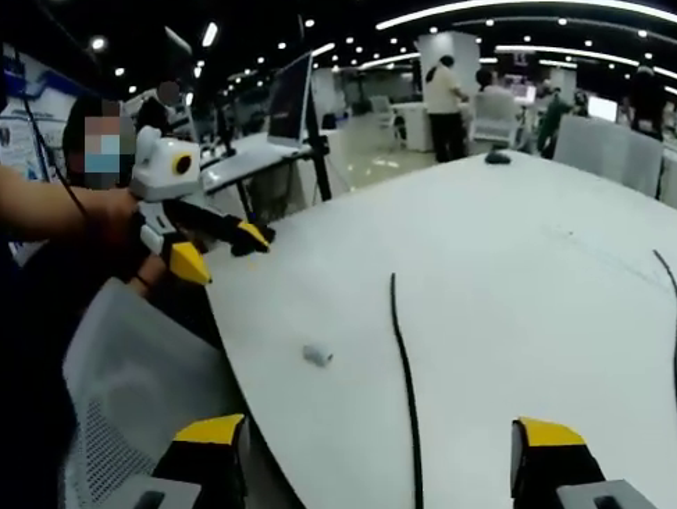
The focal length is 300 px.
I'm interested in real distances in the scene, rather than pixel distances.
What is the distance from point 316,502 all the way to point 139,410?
17.7 cm

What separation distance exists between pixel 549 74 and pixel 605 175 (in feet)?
15.431

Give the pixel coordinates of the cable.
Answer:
(412,402)

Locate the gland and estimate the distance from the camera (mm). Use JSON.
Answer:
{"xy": [314, 356], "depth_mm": 318}

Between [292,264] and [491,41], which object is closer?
[292,264]

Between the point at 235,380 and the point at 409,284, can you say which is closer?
the point at 235,380

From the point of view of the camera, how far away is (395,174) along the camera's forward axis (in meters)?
3.353

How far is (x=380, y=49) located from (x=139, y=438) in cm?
656.4

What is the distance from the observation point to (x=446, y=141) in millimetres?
3319

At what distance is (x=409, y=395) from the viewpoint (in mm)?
253

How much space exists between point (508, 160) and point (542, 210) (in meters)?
0.409

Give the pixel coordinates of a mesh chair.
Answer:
(132, 394)

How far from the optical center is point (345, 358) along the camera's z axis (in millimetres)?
312

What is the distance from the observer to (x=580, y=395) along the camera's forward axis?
0.633 ft

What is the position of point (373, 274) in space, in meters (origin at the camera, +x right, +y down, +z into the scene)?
(0.052, 0.030, 0.438)

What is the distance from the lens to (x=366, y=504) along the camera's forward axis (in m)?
0.170

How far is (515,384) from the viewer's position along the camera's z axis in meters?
0.232

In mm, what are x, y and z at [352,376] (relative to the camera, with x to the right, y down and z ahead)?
(13, 126, 288)

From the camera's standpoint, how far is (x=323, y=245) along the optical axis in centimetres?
54.6
